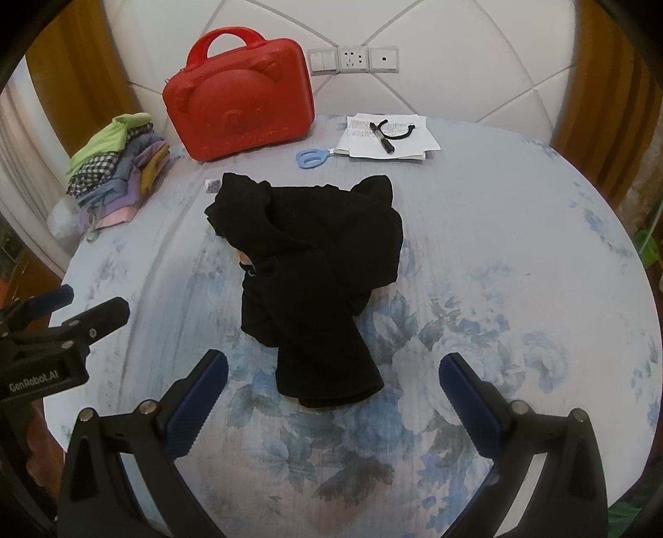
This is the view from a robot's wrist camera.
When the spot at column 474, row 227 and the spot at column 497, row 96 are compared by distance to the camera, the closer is the spot at column 474, row 227.
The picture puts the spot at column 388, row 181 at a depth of 35.2 cm.
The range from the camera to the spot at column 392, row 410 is 22.3 cm.
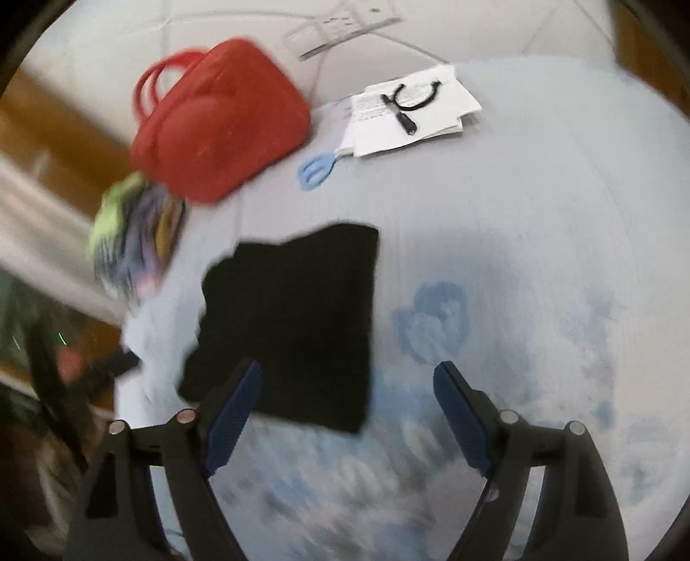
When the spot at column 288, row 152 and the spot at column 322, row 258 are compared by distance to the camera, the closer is the spot at column 322, row 258.
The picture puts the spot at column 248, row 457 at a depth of 24.2 cm.
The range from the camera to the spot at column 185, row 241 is 52.1 cm.
